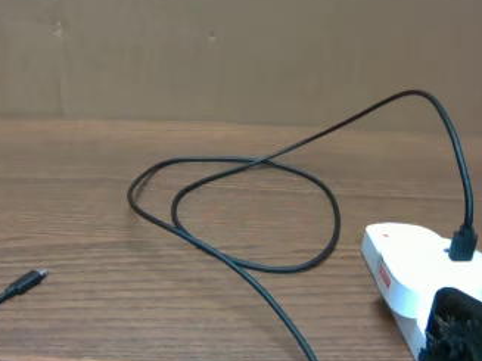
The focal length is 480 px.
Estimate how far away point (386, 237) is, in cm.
36.9
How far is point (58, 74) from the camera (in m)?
0.612
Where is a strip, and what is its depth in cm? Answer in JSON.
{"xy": [411, 273], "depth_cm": 30.3}
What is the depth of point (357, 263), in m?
0.387
